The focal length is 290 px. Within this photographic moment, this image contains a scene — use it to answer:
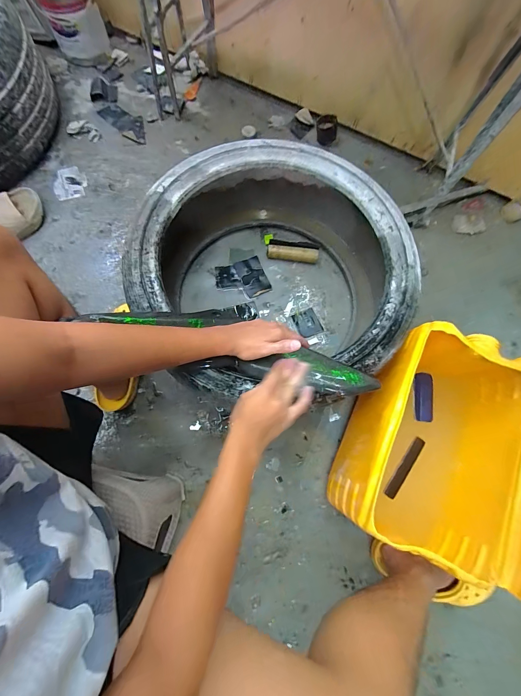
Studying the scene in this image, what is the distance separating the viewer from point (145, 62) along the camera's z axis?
0.924m

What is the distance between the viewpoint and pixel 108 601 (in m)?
0.243

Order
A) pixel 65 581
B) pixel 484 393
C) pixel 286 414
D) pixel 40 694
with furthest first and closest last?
1. pixel 484 393
2. pixel 286 414
3. pixel 65 581
4. pixel 40 694

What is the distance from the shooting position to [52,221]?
2.537 feet

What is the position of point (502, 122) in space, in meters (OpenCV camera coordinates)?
(0.485, -0.452, 0.575)

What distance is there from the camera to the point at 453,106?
79.5 centimetres

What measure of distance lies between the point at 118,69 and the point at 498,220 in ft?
4.255

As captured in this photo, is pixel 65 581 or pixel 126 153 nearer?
pixel 65 581

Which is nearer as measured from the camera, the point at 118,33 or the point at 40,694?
the point at 40,694

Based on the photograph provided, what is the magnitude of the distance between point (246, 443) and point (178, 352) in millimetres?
155

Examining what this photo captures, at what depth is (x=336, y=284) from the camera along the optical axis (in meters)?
0.797

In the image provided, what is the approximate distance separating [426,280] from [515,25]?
1.843 ft

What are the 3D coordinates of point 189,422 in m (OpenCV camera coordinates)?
(-0.170, 0.177, 0.686)

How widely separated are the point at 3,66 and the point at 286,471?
3.628 ft

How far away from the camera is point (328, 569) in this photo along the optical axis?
620mm

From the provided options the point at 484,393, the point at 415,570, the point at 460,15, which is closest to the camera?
the point at 415,570

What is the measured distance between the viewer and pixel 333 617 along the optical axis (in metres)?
0.425

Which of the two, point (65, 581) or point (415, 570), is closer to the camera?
point (65, 581)

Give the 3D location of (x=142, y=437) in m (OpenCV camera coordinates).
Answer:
(-0.276, 0.208, 0.671)

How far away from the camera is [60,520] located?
27.3cm

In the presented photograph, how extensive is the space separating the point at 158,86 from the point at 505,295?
4.179 ft

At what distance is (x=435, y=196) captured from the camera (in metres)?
0.788

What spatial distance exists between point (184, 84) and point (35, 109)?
1.679 ft
